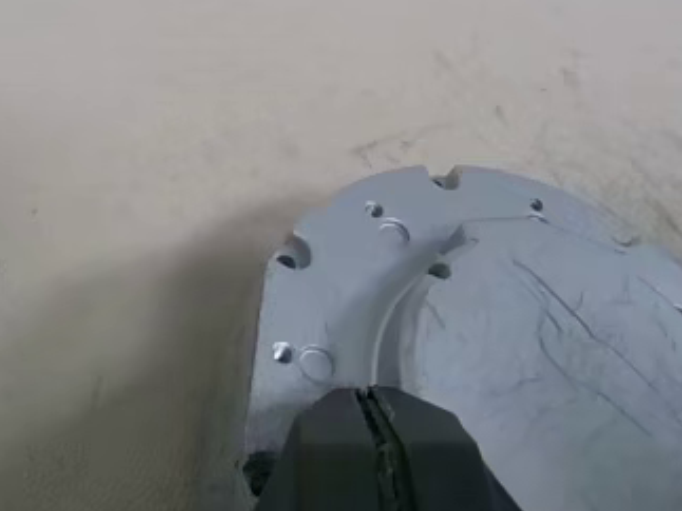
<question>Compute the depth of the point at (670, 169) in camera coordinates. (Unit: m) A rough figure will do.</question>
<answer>0.23 m</answer>
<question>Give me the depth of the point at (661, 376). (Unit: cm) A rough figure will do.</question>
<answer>12 cm</answer>
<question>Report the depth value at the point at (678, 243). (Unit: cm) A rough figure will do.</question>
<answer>22 cm</answer>
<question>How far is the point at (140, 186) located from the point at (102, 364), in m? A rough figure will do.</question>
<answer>0.04 m</answer>
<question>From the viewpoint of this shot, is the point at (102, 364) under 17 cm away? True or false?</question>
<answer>True</answer>
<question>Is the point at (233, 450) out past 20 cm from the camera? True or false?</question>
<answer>False</answer>
